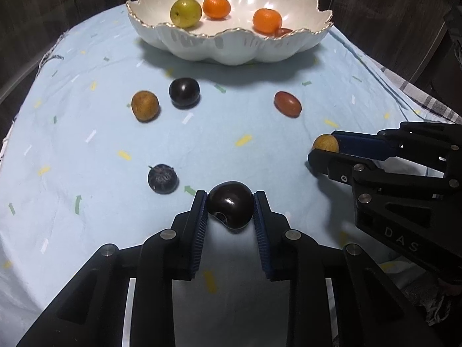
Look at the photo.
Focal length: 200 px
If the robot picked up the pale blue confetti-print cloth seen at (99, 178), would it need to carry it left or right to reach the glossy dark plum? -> Right
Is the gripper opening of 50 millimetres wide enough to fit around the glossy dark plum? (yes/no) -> Yes
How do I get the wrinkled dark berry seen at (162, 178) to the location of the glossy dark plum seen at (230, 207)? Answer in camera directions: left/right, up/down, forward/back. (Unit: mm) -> Right 46 millimetres, then down 10 millimetres, then back 27 millimetres
